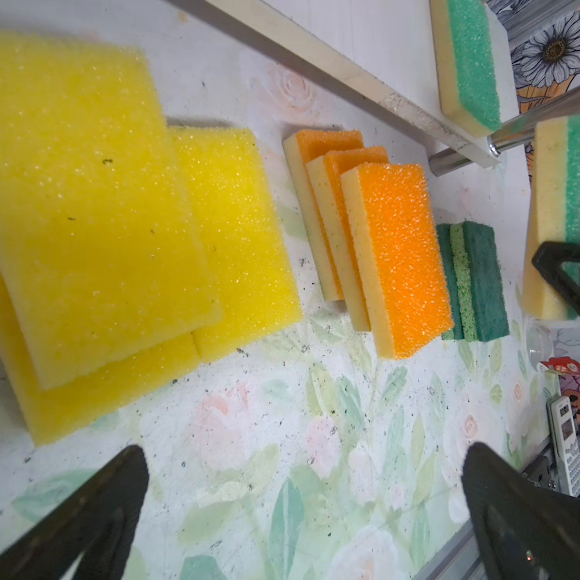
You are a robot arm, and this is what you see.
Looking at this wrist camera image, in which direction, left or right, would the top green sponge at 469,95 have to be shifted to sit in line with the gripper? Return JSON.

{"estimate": "left"}

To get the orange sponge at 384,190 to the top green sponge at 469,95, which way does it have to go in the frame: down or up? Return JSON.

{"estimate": "up"}

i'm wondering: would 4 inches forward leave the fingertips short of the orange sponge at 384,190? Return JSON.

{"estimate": true}

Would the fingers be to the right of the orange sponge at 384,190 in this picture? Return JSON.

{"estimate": false}

